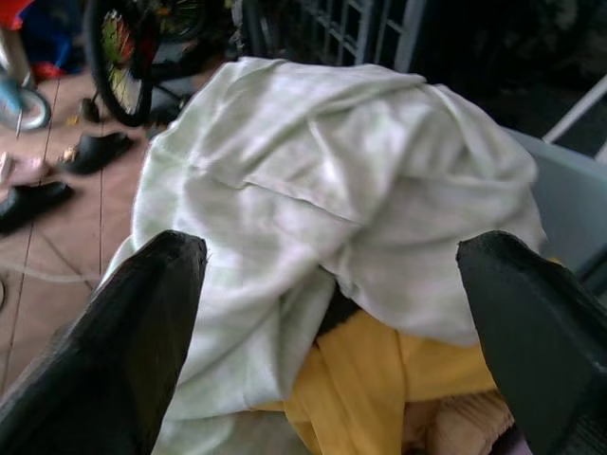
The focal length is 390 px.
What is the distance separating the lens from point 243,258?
0.191m

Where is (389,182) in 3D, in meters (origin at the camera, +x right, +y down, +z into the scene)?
(0.045, -0.020, 0.196)

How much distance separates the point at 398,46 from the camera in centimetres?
105.0

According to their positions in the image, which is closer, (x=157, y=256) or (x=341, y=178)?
(x=157, y=256)

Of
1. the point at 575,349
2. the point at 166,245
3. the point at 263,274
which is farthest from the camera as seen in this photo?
the point at 263,274

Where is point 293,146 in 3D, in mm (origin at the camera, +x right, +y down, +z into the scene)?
(-5, -42, 214)

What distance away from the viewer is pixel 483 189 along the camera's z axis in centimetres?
21.7

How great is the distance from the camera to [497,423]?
0.701ft

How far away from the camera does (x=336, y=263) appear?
189 mm

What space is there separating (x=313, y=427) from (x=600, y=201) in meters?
0.296

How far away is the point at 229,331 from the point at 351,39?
1.251 meters

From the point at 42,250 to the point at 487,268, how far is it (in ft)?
4.013

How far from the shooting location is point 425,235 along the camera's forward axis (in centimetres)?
20.7

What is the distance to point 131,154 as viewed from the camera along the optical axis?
4.270ft

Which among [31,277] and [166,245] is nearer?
[166,245]

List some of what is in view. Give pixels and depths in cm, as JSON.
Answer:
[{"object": "yellow garment", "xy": [365, 384], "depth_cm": 20.3}]

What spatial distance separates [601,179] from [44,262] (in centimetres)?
118.5

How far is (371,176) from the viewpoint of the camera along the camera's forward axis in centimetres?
19.8
